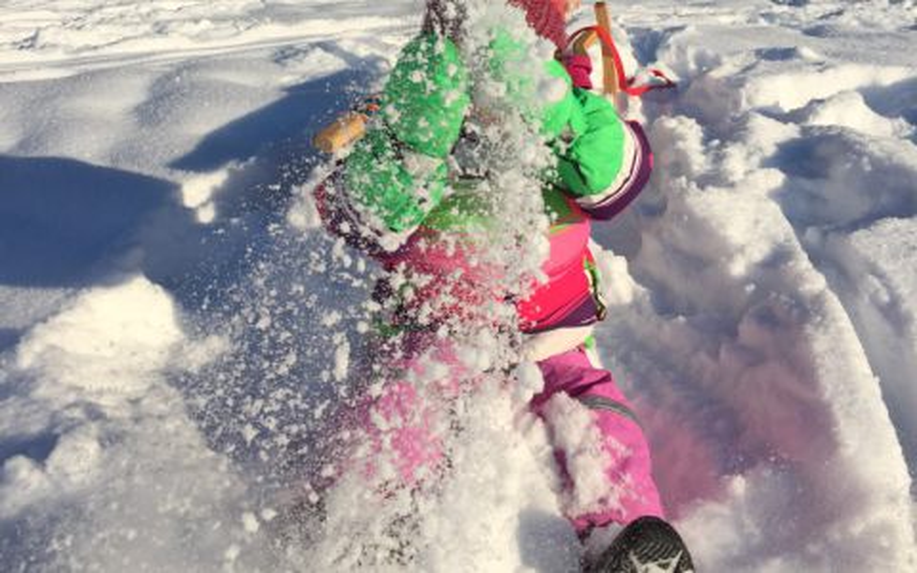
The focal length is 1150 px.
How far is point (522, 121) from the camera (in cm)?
131.7
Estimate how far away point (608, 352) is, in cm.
179.4
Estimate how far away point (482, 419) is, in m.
1.454
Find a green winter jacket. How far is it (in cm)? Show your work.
Pixel: (436, 127)
Edges: (354, 148), (619, 121)
Size in the image = √((619 − 354)² + (148 − 121)²) = 266 px
Physical size ≈ 31.3 cm
Depth = focal length × physical size / size in the image = 1150 × 31.3 / 266 = 135.3 cm
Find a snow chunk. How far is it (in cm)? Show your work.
Pixel: (104, 340)
Edges: (18, 367), (174, 316)
Size in the image = √((174 − 18)² + (367 − 316)²) = 164 px
Physical size ≈ 24.2 cm
Depth = focal length × physical size / size in the image = 1150 × 24.2 / 164 = 169.7 cm
